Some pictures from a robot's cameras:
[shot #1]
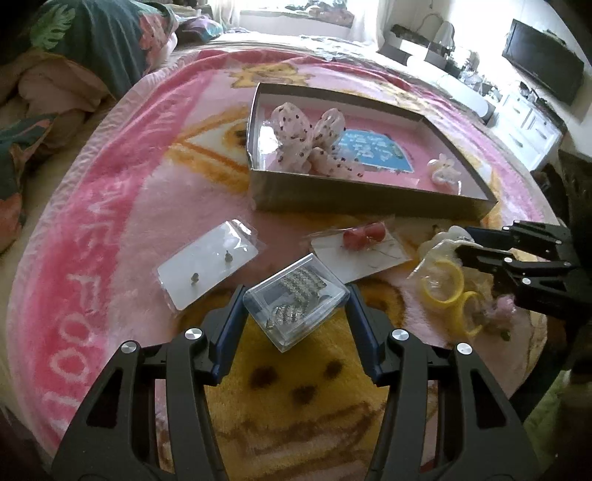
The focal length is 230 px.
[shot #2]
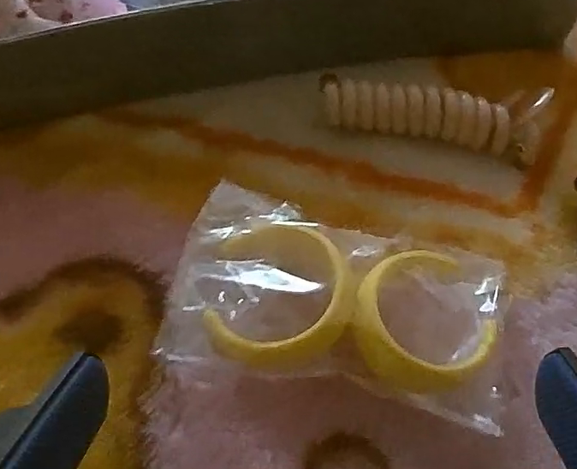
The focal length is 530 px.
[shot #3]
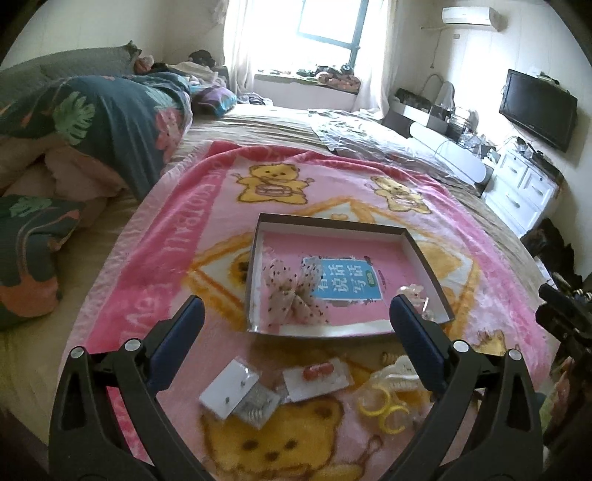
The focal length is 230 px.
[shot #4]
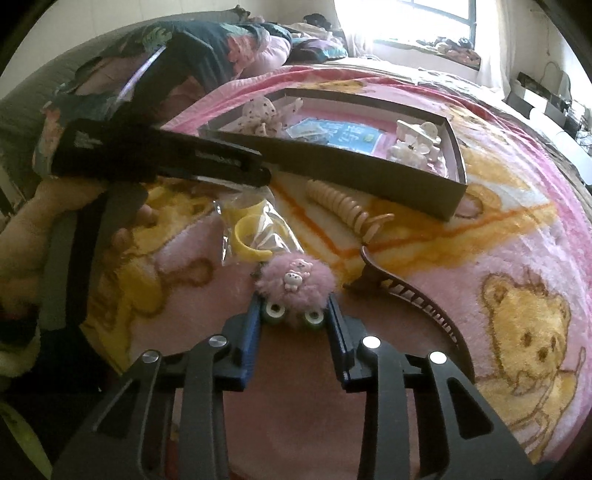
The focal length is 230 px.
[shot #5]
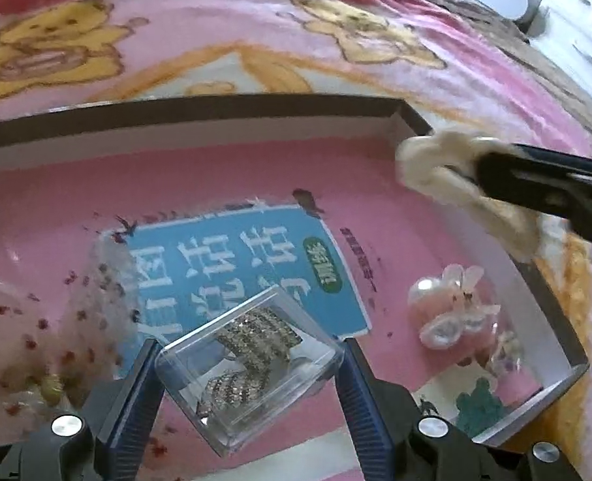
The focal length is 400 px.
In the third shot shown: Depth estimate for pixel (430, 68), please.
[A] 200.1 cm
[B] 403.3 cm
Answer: A
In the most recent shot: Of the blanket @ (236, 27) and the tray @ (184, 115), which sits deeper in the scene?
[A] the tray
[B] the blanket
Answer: B
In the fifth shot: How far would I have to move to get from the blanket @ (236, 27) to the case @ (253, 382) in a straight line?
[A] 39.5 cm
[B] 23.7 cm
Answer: A
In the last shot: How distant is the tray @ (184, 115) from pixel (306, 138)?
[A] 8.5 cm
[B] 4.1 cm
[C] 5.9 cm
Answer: A
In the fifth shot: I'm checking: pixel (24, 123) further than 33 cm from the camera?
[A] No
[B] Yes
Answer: A
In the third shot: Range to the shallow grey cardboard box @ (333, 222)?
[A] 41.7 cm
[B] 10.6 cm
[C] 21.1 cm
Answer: A
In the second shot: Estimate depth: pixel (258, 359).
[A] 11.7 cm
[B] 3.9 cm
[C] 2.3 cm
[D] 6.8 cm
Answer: A
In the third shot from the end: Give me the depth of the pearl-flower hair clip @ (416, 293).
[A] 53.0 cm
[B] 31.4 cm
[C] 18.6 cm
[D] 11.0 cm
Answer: B
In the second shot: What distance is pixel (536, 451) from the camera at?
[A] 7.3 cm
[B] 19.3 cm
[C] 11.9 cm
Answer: C
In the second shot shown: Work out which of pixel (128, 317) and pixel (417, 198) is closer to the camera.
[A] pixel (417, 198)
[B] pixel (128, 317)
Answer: B
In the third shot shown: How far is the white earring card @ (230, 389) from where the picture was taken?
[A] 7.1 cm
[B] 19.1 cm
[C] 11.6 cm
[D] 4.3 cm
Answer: B
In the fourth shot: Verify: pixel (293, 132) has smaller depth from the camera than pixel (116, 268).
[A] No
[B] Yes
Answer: A
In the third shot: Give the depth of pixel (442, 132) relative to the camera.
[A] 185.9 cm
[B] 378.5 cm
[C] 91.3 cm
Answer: A
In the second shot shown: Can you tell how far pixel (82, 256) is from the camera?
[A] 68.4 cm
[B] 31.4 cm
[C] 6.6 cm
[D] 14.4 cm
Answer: D
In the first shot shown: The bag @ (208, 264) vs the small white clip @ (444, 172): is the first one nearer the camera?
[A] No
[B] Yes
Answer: B
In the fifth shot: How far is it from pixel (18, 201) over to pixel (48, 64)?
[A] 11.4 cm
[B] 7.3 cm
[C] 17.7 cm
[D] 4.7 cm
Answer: C
